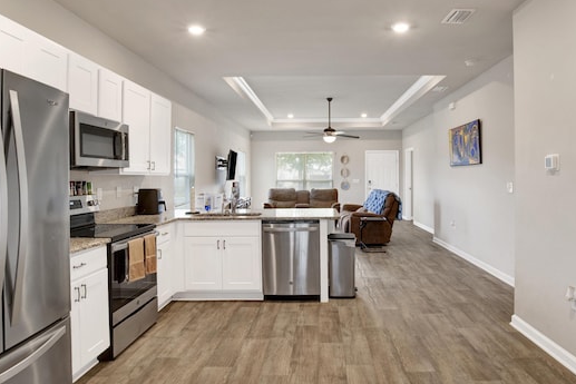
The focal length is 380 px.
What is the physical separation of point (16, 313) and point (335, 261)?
9.40 ft

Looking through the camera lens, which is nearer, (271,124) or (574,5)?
(574,5)

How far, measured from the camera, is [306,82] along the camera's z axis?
20.5 ft

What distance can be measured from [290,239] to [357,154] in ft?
24.5

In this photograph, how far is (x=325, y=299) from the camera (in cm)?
388

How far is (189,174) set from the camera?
6121mm

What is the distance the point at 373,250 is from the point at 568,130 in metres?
4.22

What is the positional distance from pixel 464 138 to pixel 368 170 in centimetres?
549

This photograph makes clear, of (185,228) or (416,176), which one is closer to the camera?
(185,228)

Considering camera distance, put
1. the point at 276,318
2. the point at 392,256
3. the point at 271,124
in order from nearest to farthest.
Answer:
the point at 276,318 → the point at 392,256 → the point at 271,124

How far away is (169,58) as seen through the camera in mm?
4342

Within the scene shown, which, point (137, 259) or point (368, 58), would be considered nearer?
point (137, 259)

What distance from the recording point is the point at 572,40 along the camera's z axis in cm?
227

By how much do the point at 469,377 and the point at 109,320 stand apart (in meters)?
2.41

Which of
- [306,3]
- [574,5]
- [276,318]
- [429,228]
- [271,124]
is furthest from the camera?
[271,124]

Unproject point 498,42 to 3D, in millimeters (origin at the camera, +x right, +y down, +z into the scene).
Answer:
(2160, -1530, 3658)

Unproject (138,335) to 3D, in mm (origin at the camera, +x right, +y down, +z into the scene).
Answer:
(-1165, 1126, 3094)

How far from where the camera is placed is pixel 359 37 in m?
3.56

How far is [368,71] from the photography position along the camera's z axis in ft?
15.5

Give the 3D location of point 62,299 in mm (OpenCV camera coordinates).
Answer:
(-1094, 525, 1941)

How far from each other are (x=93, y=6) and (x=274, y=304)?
3.09 meters

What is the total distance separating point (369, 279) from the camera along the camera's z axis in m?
4.60

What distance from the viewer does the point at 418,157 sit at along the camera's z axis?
915 cm
